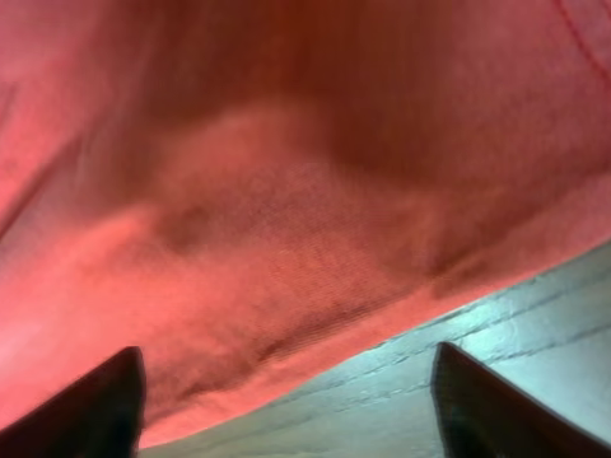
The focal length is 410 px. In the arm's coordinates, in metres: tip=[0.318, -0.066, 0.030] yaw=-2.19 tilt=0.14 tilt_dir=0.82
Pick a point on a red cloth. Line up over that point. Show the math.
Red cloth: at (222, 183)
Where the gripper would land: (303, 284)
Gap right in the image: about -0.025 m
Gap up in the image: about 0.033 m
Image right, in the arm's axes = (cos(yaw), sin(yaw)) = (cos(-2.19), sin(-2.19)) = (-0.580, -0.814)
Image up, in the arm's axes = (-sin(yaw), cos(yaw)) = (0.814, -0.580)
Move = gap right * image right + gap up * image up = -0.025 * (-0.580, -0.814) + 0.033 * (0.814, -0.580) = (0.041, 0.001) m
Target = tip + move = (0.318, -0.066) + (0.041, 0.001) = (0.359, -0.065) m
Length of the move = sqrt(0.041^2 + 0.001^2) = 0.041 m
Lined up before moving (within 0.02 m)? 0.041 >= 0.02, so no
